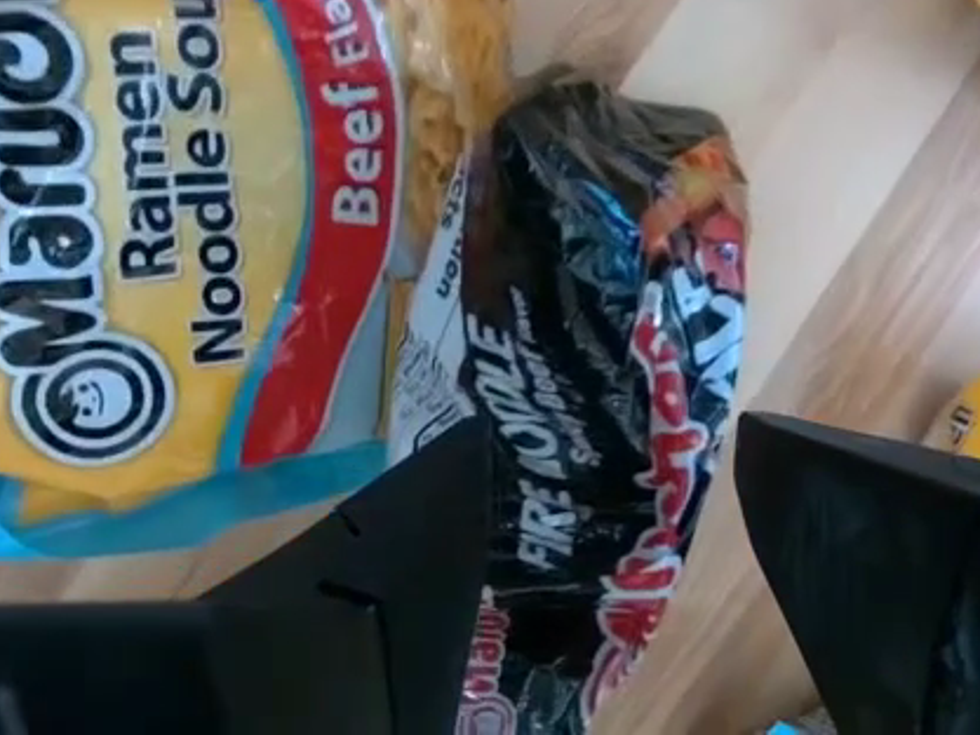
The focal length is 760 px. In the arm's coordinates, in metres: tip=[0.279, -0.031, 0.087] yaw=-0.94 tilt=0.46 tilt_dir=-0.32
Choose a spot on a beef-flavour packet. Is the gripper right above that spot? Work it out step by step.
Beef-flavour packet: at (113, 219)
Going straight down, the gripper lands at: (559, 423)
Gap right in the picture ≈ -0.067 m
Gap up in the picture ≈ 0.034 m
Picture right, in the arm's axes = (cos(yaw), sin(yaw)) = (cos(-0.94), sin(-0.94)) = (0.590, -0.808)
Picture up, in the arm's axes = (-sin(yaw), cos(yaw)) = (0.808, 0.590)
Move = gap right × picture right + gap up × picture up = -0.067 × (0.590, -0.808) + 0.034 × (0.808, 0.590) = (-0.012, 0.074) m
Target = tip + move = (0.279, -0.031) + (-0.012, 0.074) = (0.267, 0.043) m
Length of the move = √((-0.012)² + 0.074²) = 0.075 m
Lined up (within 0.02 m)? 0.075 ≥ 0.02, so no
